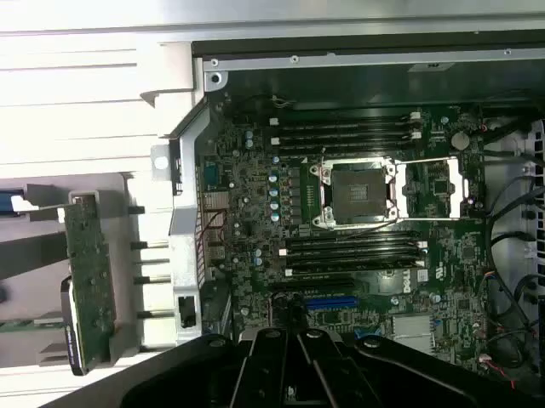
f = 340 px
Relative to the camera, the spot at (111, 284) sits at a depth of thirty-five centimetres.
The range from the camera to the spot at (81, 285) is thirty centimetres.
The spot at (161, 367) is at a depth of nine centimetres.
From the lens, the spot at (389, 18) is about thirty-seven centimetres away.
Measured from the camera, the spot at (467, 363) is thirty-seven centimetres away.
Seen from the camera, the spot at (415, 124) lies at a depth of thirty-five centimetres.
